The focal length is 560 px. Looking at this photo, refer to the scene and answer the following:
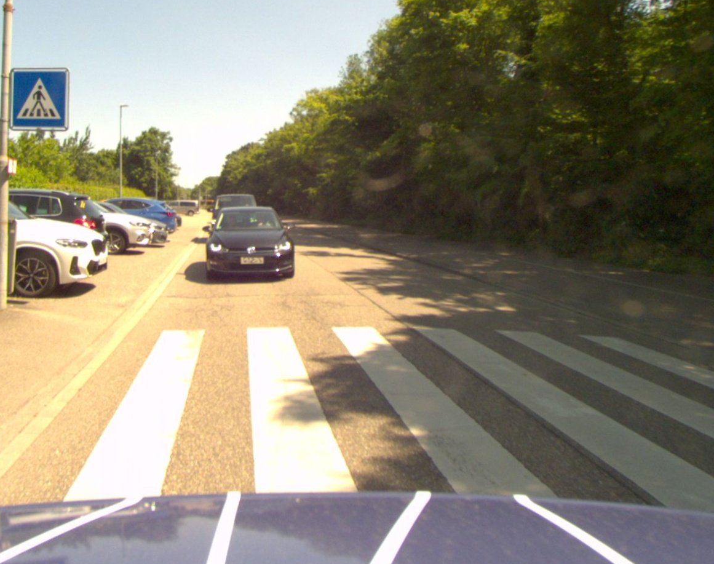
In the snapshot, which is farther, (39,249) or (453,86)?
(453,86)

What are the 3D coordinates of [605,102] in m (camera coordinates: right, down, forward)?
(6.71, -5.13, 17.18)

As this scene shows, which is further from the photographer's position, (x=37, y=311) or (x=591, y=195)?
(x=591, y=195)

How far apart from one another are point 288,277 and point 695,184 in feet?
33.8

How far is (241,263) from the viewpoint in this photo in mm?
10774

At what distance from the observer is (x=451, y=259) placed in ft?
60.2

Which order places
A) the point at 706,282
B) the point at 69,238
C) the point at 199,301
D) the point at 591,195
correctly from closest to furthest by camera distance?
the point at 69,238 < the point at 199,301 < the point at 706,282 < the point at 591,195

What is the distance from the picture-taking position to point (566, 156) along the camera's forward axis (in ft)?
65.1

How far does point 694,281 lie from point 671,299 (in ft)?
8.01

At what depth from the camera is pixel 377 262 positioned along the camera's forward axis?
17.4 metres

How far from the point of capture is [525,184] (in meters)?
20.6

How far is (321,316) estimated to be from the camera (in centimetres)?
839

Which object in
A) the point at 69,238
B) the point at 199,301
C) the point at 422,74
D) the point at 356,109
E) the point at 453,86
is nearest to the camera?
the point at 69,238

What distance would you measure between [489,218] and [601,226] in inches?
236

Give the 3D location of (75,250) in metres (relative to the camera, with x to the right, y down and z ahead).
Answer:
(-4.25, -0.44, 7.76)

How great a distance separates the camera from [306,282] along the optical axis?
11855 mm

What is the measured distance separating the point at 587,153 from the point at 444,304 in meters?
9.53

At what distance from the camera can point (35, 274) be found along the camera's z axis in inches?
323

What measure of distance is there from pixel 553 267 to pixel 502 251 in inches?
191

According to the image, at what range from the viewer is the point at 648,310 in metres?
10.6

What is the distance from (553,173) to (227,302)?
13.0 m

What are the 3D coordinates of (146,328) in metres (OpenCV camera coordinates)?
(-2.86, 0.64, 7.23)

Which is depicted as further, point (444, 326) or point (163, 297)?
point (163, 297)
